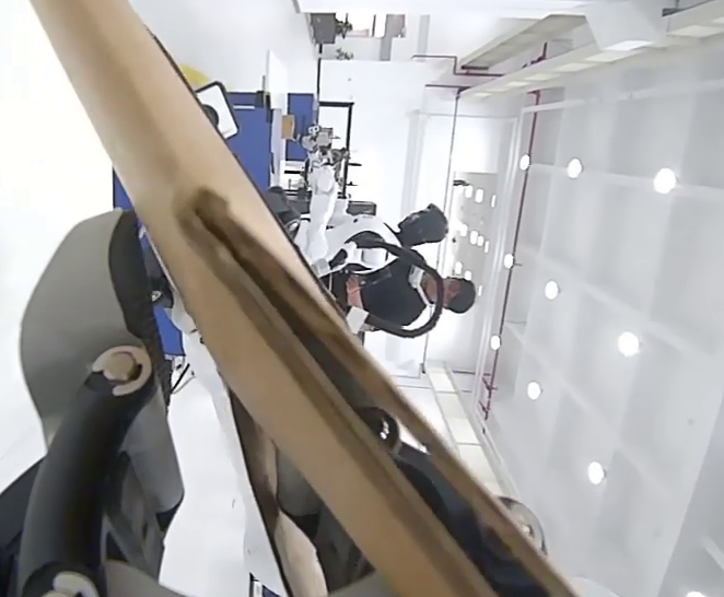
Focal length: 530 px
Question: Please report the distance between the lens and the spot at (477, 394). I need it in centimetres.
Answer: 820.8 centimetres.

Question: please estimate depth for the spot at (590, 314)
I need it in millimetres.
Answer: 6811 millimetres.

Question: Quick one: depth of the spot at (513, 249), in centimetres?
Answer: 795.4 centimetres.

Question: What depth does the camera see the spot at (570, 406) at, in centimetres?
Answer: 699.8 centimetres.

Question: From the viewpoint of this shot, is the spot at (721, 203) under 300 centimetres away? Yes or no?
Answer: No.

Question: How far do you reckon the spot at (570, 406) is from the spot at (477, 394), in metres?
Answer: 1.480 metres.

